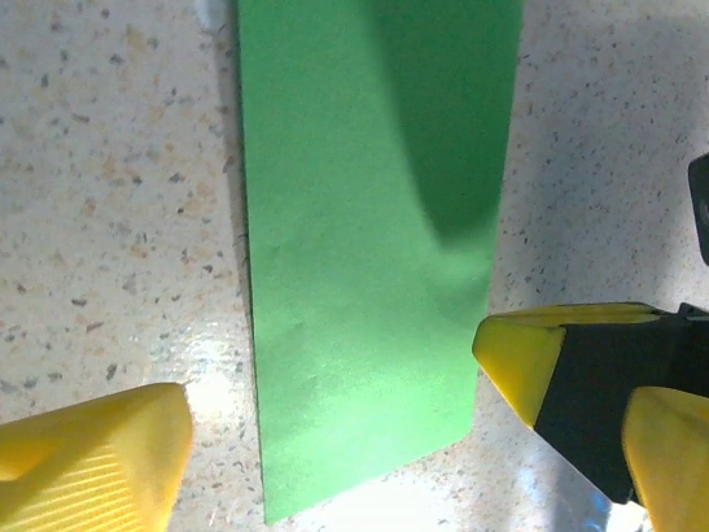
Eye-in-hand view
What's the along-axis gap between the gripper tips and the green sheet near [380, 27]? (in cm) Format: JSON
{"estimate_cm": 9.0}
